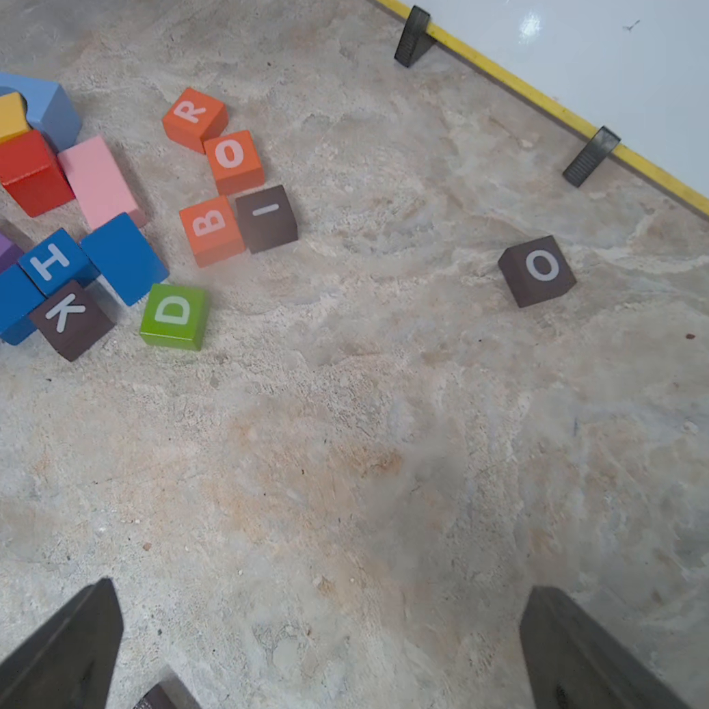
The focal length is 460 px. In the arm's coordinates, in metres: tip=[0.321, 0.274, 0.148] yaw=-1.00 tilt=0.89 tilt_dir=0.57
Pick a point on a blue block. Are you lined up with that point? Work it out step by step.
Blue block: pixel (116, 247)
Where the gripper would land, going straight down: (319, 584)
Offset right in the picture ≈ -0.115 m
Offset up in the picture ≈ 0.157 m
Picture right, in the arm's axes = (cos(yaw), sin(yaw)) = (cos(-1.00), sin(-1.00)) = (0.540, -0.841)
Picture up, in the arm's axes = (-sin(yaw), cos(yaw)) = (0.841, 0.540)
Move = offset right × picture right + offset up × picture up = -0.115 × (0.540, -0.841) + 0.157 × (0.841, 0.540) = (0.070, 0.181) m
Target = tip + move = (0.321, 0.274) + (0.070, 0.181) = (0.391, 0.455) m
Distance to move = √(0.070² + 0.181²) = 0.194 m
Lined up (within 0.02 m)? 0.194 ≥ 0.02, so no
